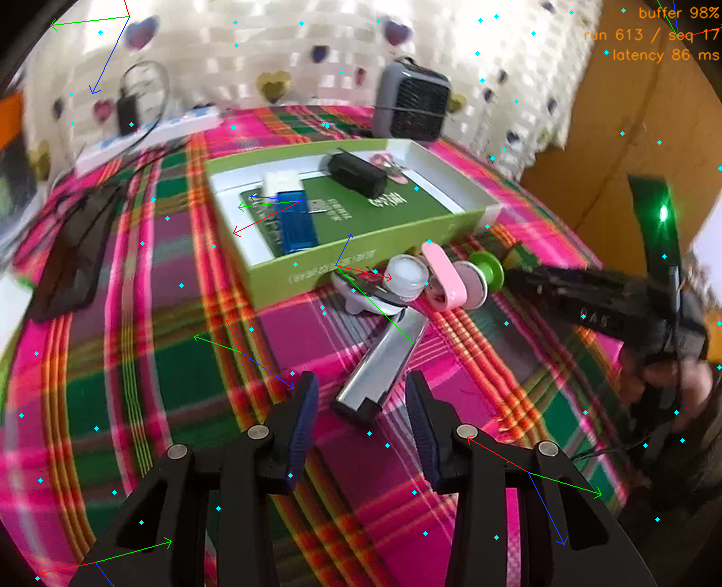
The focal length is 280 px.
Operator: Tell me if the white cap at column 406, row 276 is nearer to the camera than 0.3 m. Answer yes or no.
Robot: yes
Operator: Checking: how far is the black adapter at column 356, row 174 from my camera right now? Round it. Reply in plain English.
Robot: Roughly 0.24 m.
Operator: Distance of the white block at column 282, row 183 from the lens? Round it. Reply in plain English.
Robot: The white block at column 282, row 183 sits about 0.20 m away.
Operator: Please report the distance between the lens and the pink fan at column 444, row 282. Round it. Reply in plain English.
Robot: 0.17 m, roughly.
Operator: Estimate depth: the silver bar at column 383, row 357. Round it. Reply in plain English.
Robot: 0.14 m, roughly.
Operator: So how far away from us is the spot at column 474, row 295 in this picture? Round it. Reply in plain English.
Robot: Looks like 0.17 m.
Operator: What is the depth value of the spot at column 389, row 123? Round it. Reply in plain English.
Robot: The depth is 0.32 m.
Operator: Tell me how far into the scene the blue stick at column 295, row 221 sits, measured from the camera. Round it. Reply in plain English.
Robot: Close to 0.17 m.
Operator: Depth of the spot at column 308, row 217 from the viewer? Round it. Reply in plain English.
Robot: Somewhere near 0.18 m.
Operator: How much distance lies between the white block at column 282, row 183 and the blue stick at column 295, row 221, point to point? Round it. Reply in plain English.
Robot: They're about 0.06 m apart.
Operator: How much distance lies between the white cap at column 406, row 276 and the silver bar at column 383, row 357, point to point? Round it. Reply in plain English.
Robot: Roughly 0.06 m.
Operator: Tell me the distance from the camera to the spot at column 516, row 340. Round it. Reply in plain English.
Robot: It's roughly 0.18 m from the lens.
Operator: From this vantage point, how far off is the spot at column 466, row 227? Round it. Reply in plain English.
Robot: About 0.22 m from the camera.
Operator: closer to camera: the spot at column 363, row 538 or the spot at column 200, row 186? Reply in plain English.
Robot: The spot at column 363, row 538, by the look of it.
